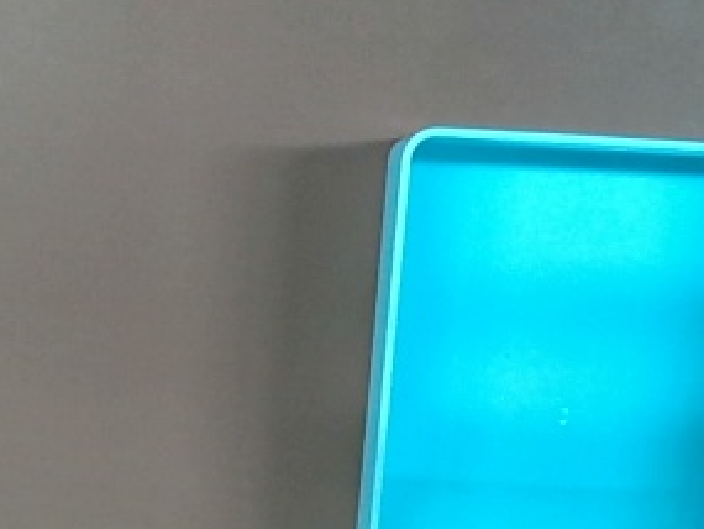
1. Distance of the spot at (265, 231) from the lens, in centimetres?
Approximately 49.7 cm.
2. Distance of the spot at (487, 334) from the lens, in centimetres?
Approximately 52.1 cm.
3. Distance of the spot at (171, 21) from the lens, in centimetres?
Approximately 47.3 cm.
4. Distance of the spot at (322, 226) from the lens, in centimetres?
Approximately 49.9 cm.
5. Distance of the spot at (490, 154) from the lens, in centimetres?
Approximately 50.2 cm.
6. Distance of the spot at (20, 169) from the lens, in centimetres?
Approximately 47.7 cm.
